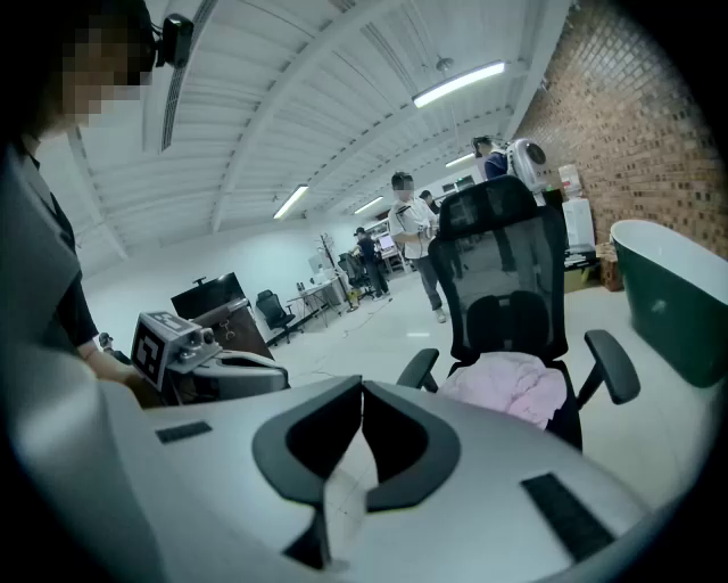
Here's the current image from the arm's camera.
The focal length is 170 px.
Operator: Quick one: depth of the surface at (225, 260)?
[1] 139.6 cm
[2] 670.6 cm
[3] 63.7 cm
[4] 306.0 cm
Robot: [4]
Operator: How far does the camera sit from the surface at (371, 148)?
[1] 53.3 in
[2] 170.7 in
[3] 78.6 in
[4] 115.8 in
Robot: [4]
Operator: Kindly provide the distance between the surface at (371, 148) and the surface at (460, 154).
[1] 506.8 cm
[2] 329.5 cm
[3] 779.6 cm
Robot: [2]
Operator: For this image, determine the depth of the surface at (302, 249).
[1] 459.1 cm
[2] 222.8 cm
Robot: [1]
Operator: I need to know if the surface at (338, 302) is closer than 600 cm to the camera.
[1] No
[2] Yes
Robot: [2]
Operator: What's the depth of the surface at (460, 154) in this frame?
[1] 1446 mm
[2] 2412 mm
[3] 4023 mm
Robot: [3]
